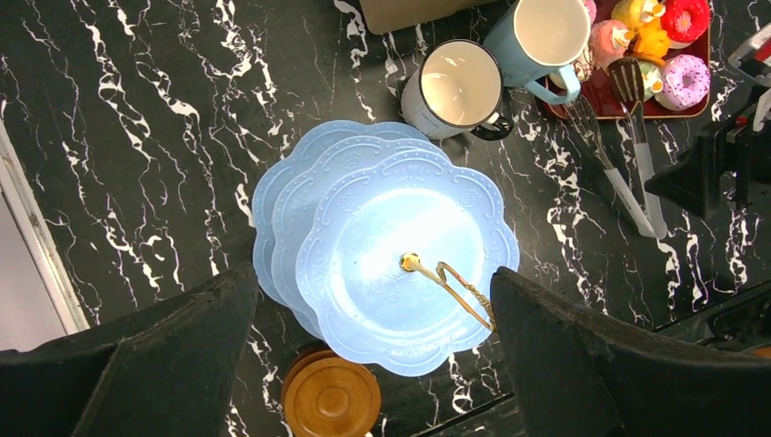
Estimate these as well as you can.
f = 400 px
Operator: In terms of the image's left and right, which way does the brown saucer located at column 333, row 391 go to reach the white mug located at column 451, row 96?
Robot: right
Operator: With respect to the brown saucer located at column 333, row 391, is the light-blue mug located at column 536, row 40 on the right or the left as seen in the photo?
Robot: right
Operator: Would the gripper fingertips undershoot the brown saucer located at column 333, row 391 given a forward move of 3.8 inches?
Robot: Nope
